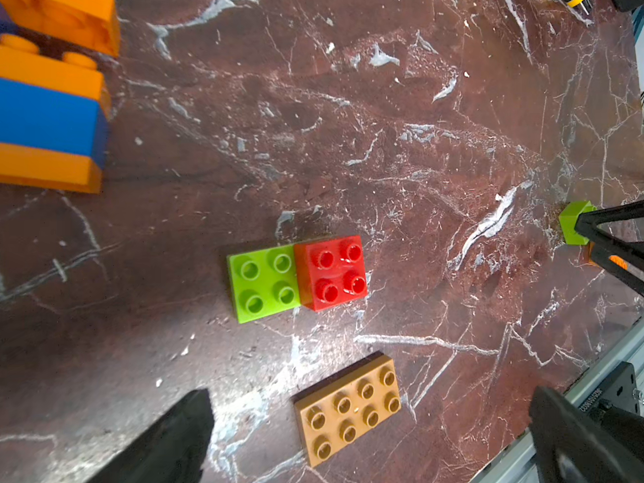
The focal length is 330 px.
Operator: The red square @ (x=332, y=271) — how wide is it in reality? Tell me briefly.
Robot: 3.6 cm, roughly.
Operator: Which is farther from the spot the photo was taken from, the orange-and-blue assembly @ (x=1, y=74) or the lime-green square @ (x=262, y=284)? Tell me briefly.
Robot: That would be the lime-green square.
